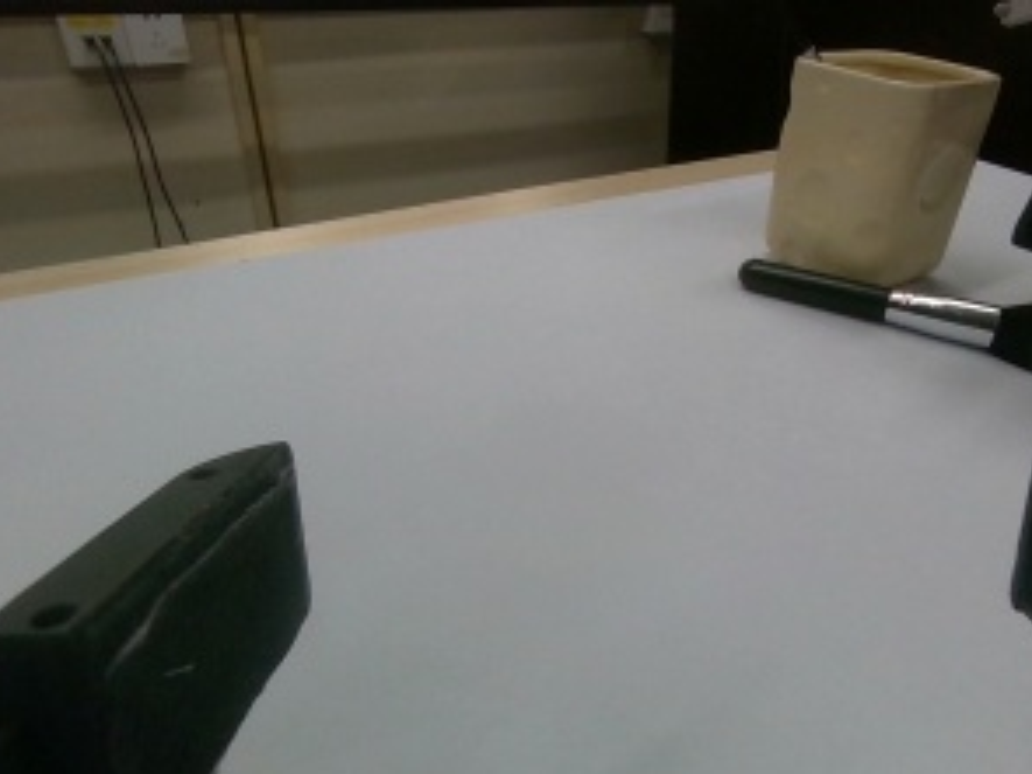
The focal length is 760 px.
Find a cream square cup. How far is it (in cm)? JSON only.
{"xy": [890, 110], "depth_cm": 35.3}
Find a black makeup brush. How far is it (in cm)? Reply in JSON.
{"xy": [1030, 334], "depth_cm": 34.6}
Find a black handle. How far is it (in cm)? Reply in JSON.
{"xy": [781, 281], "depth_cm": 39.7}
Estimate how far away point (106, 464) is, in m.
0.265
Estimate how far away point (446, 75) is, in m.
1.523
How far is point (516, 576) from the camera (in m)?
0.231
